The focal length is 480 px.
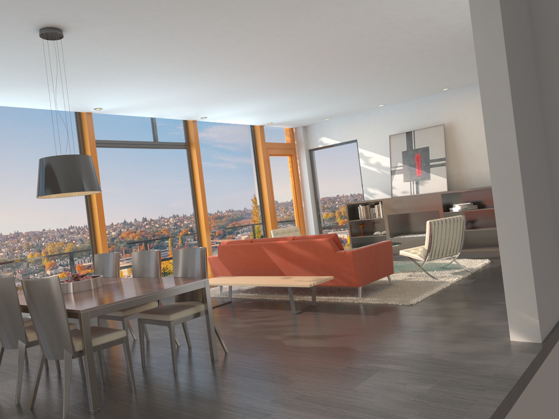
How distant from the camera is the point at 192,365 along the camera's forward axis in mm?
4119

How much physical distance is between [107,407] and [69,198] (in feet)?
16.4

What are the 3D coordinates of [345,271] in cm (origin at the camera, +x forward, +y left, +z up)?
(584, -80, -80)

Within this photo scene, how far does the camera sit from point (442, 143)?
9.59m

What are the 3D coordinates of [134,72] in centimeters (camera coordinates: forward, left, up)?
(608, 183, 166)

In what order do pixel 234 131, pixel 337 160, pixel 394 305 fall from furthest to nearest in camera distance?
pixel 337 160, pixel 234 131, pixel 394 305

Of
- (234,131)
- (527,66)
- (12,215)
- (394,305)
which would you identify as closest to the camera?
(527,66)

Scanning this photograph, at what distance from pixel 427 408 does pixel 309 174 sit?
9.34 metres

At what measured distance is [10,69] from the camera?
541 cm

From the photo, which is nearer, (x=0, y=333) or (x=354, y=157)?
(x=0, y=333)

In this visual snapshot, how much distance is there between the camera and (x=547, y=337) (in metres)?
3.75

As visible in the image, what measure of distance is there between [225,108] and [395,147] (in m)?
3.79

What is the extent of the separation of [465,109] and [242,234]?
522 centimetres

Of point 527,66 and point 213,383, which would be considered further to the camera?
point 527,66

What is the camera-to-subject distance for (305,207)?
12.0 m

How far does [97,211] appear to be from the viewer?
308 inches

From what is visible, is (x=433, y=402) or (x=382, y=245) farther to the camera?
(x=382, y=245)

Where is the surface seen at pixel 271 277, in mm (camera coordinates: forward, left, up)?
(6269, 110, -942)

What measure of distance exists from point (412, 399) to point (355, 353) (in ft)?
3.31

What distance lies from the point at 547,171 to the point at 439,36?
254 cm

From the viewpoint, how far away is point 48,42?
4788 mm

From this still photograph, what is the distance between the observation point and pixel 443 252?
265 inches

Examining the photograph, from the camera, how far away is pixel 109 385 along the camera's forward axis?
386 cm
